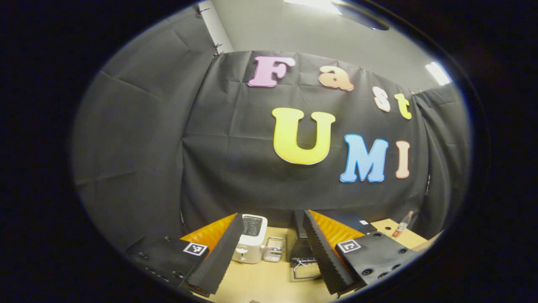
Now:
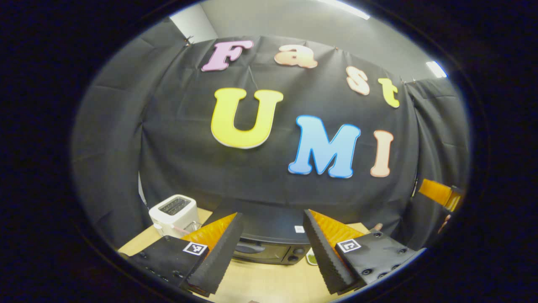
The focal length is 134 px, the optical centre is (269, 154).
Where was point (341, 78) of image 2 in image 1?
[370, 99]
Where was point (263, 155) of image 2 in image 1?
[319, 169]
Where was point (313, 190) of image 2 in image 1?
[357, 194]
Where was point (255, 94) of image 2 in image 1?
[312, 115]
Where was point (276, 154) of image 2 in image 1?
[329, 167]
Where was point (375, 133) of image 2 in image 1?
[397, 143]
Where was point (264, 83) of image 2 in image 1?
[315, 104]
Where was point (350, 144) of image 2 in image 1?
[382, 154]
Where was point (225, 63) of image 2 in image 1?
[273, 80]
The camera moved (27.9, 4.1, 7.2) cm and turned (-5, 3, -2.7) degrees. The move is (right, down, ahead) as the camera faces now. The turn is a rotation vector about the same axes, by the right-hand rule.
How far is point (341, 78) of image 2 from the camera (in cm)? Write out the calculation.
In image 1: (370, 99)
Lens distortion: too large to triangulate
Estimated depth ≈ 60.1 cm
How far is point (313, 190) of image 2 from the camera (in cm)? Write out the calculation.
In image 1: (357, 194)
Lens distortion: too large to triangulate
Estimated depth ≈ 64.6 cm
